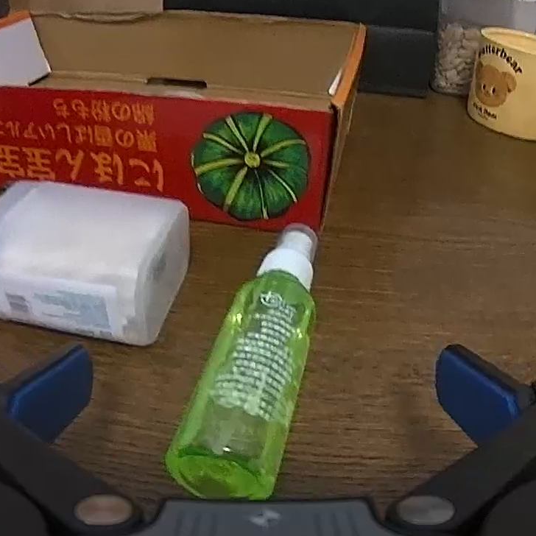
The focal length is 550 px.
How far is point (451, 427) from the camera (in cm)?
18.1
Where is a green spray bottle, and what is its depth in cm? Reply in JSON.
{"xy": [227, 448], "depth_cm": 10.5}
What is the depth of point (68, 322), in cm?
20.1
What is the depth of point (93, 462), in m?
0.162
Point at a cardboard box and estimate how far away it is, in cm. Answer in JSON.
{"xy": [227, 115], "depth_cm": 25.6}
